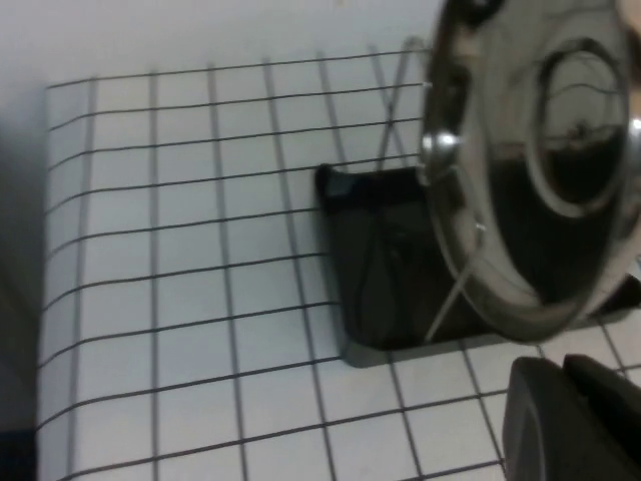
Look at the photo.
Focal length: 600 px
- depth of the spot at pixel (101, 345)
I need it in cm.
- About 39.7 cm from the camera.
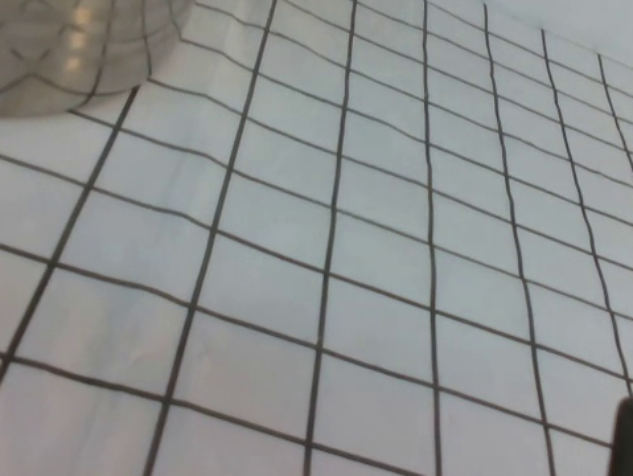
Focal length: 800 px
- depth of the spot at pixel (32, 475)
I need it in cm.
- About 22.6 cm from the camera.
